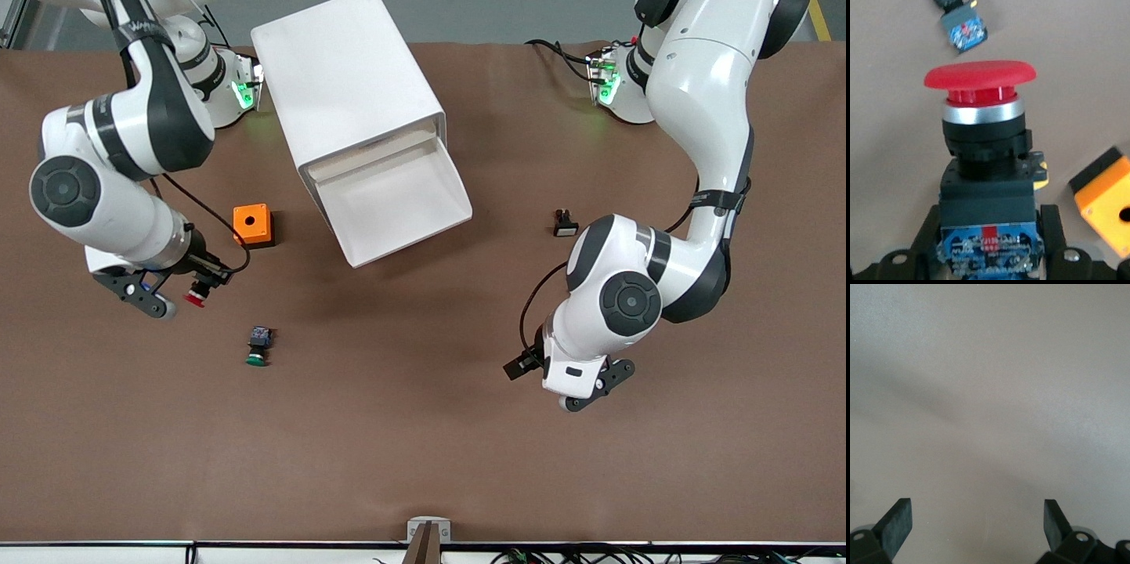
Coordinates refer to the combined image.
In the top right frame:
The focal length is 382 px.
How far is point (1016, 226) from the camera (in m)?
0.129
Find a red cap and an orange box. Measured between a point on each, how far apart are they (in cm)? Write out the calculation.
Red cap: at (980, 78), depth: about 12.3 cm
Orange box: at (1122, 213), depth: about 40.5 cm
Gap in the image plane: about 18.6 cm
Depth gap = 40.5 - 12.3 = 28.2 cm
Total distance = sqrt(gap in the image plane^2 + depth gap^2) = sqrt(18.6^2 + 28.2^2) = 33.8 cm
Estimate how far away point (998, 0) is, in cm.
39.1
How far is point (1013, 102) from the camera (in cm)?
12.7
